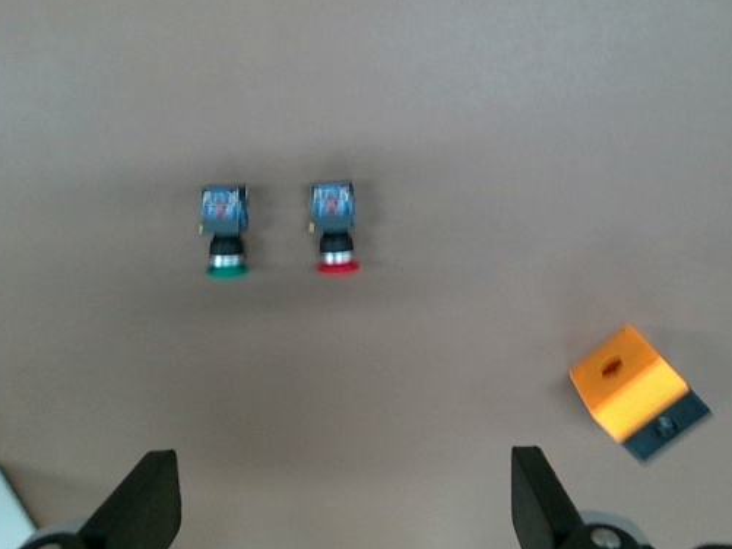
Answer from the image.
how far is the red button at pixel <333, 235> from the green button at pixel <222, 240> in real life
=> About 0.097 meters.
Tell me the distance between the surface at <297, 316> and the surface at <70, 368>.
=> 0.237 meters or so.
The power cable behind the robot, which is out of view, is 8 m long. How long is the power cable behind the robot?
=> The power cable is 8 m long.
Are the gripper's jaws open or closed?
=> The gripper's jaws are open, with a wide gap between them.
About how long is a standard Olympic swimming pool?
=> 50 metres
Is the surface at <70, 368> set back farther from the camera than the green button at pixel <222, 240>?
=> Yes.
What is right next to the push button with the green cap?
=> A similar push button with a red cap is next to it.
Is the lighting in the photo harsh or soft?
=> The lighting is soft, with faint, blurry shadows.
